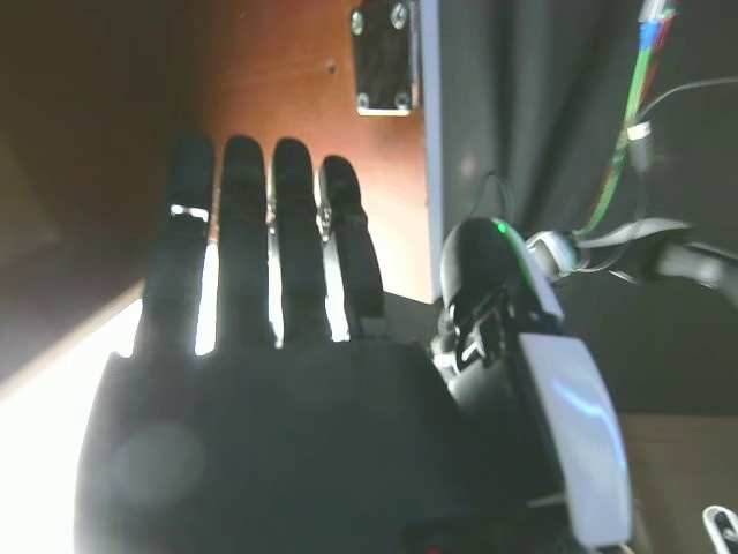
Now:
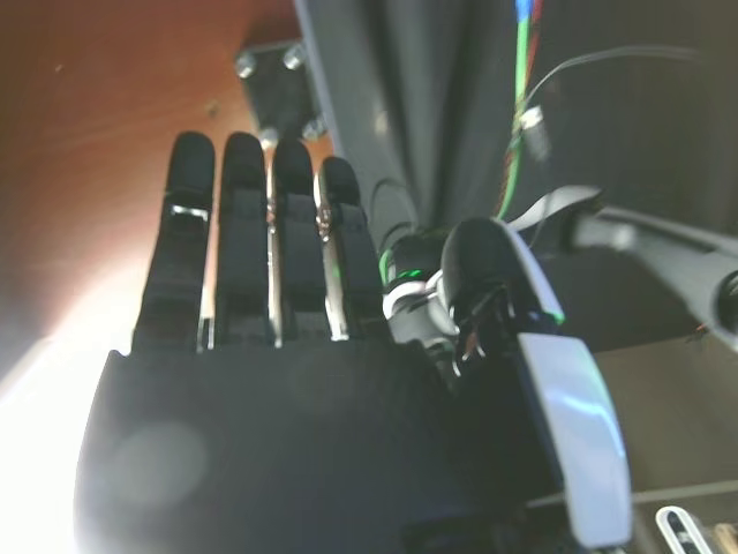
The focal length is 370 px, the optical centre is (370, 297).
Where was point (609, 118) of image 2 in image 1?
[711, 170]
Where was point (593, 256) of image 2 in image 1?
[671, 308]
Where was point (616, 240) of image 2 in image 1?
[702, 273]
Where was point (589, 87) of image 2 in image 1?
[695, 136]
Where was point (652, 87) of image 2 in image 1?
out of view
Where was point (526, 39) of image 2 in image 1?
[644, 67]
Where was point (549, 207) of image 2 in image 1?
[637, 230]
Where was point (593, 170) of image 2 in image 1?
[686, 219]
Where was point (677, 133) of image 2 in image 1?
out of view
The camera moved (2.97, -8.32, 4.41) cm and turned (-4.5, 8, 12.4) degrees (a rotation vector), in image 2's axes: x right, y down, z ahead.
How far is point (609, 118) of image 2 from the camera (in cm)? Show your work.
Same point in image 1: (711, 170)
Lens distortion: too large to triangulate
Depth ~ 68.9 cm
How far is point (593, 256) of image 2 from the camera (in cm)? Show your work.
Same point in image 1: (671, 308)
Lens distortion: too large to triangulate
Depth ~ 87.1 cm
